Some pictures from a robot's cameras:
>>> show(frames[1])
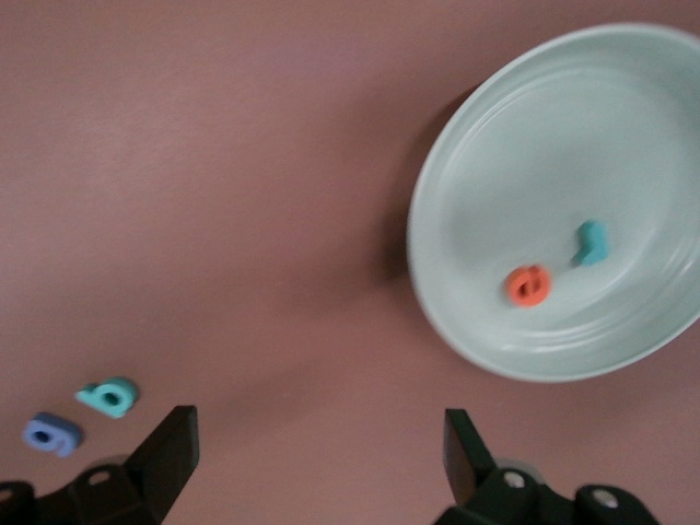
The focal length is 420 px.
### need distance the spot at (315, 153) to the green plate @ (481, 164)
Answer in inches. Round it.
4 inches

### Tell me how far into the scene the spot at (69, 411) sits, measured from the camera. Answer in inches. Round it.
11 inches

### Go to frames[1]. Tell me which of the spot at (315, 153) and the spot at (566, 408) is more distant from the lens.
the spot at (566, 408)

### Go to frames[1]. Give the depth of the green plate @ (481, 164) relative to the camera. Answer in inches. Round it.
9 inches

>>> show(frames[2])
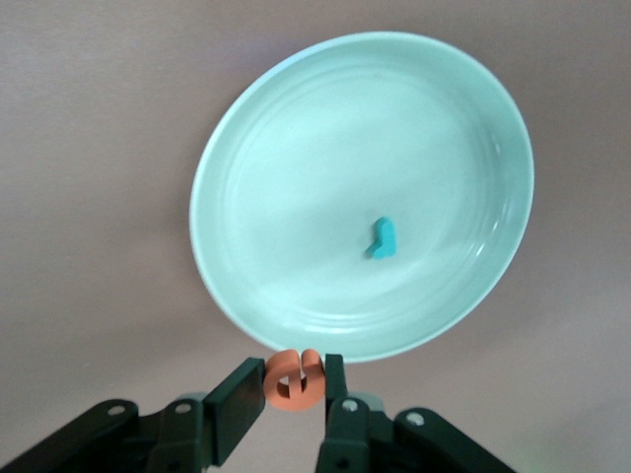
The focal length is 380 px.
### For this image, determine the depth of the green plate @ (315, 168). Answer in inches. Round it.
9 inches

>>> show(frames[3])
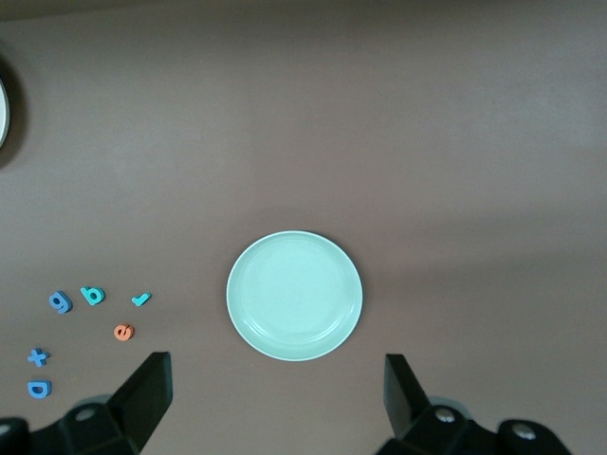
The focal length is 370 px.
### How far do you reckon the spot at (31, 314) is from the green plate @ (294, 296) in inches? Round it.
17 inches

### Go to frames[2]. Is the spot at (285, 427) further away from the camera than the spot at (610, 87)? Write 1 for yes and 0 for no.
1

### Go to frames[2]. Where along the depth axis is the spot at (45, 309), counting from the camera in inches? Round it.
9 inches

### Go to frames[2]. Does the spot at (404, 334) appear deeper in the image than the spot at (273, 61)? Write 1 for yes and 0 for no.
1

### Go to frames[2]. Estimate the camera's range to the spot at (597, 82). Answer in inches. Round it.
9 inches

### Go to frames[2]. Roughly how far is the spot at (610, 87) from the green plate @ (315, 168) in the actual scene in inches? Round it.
7 inches

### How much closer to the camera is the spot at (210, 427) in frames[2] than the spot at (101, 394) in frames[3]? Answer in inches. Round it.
19 inches

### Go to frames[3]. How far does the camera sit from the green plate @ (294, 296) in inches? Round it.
22 inches

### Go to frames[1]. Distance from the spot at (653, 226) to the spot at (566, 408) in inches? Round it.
6 inches

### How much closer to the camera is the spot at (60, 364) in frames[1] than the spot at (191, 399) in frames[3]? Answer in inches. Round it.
13 inches

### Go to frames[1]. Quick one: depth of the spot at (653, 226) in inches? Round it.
10 inches

